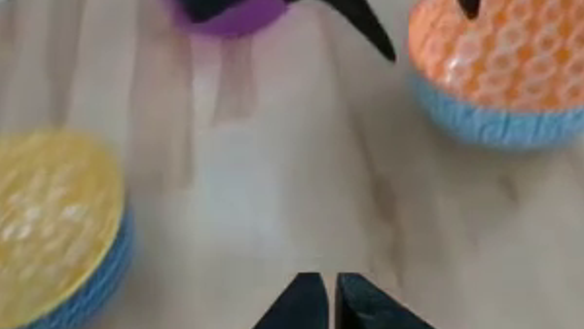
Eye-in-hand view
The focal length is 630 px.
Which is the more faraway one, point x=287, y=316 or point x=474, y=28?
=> Point x=474, y=28
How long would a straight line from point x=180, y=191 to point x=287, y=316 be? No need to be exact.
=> 296 millimetres
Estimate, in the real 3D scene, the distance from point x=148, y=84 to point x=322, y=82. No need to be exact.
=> 120 millimetres
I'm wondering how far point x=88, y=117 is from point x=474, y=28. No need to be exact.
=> 255 millimetres
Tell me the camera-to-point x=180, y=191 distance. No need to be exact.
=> 374 millimetres
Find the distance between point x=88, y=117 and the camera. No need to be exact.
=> 427 millimetres
